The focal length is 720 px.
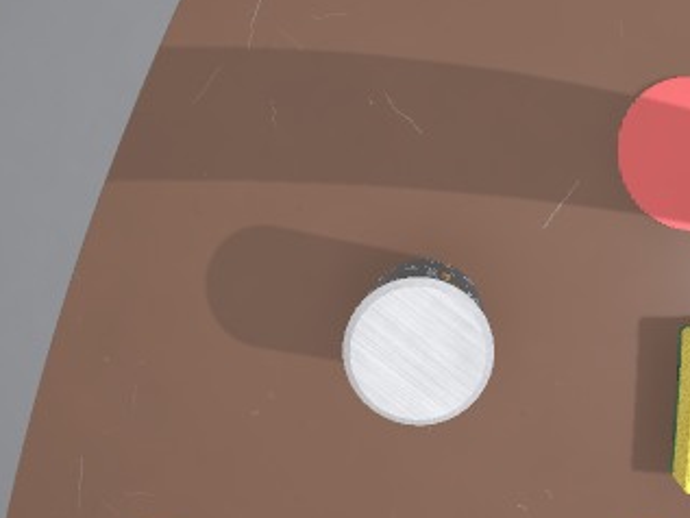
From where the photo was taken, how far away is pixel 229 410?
0.475 meters

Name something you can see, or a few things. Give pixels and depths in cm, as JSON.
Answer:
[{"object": "can", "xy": [419, 344], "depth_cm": 34.2}, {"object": "coaster", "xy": [688, 153], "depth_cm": 41.5}]

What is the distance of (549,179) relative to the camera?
17.05 inches

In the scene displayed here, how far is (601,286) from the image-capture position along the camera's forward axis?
43.4 centimetres

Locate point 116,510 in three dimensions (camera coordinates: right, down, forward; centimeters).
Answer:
(-17.2, 18.4, 49.5)

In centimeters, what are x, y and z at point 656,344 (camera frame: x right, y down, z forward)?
(20.0, 5.4, 43.2)

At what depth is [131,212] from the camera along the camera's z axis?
0.473m

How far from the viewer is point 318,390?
46.5cm

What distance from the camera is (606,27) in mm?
420

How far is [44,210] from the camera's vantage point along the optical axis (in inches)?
48.14

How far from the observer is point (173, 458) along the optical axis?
1.589 ft
